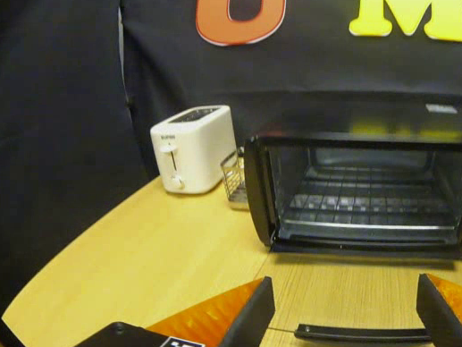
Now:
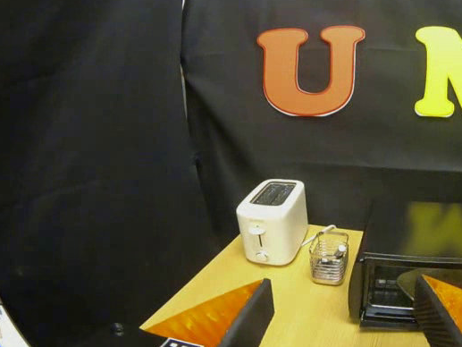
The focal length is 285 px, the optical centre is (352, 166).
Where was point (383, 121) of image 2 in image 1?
[317, 45]
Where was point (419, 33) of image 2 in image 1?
out of view
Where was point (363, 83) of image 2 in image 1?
[295, 9]
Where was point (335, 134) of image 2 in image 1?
[267, 61]
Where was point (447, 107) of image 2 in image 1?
[384, 26]
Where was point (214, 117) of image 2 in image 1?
[148, 59]
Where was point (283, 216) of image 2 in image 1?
[197, 131]
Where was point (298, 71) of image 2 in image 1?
[229, 3]
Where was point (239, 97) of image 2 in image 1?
[173, 35]
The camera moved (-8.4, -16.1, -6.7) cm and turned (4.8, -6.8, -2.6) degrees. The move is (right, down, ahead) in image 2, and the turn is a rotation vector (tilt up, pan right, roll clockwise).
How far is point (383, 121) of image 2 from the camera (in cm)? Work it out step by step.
Same point in image 1: (317, 45)
Lens distortion: too large to triangulate
Depth by eye ≈ 76.6 cm
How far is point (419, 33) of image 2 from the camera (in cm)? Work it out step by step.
Same point in image 1: out of view, so can't triangulate
Depth by eye ≈ 68.2 cm
